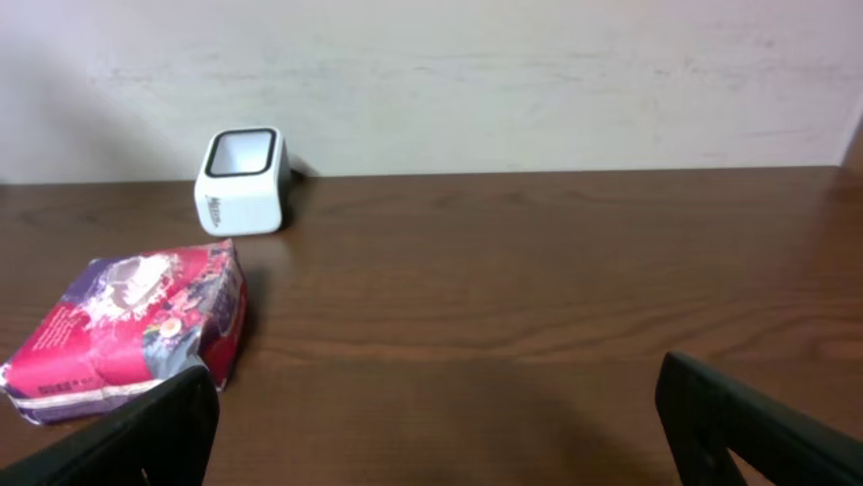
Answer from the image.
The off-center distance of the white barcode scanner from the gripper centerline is 19.8 cm to the left.
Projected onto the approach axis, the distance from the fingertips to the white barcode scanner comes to 38.1 cm.
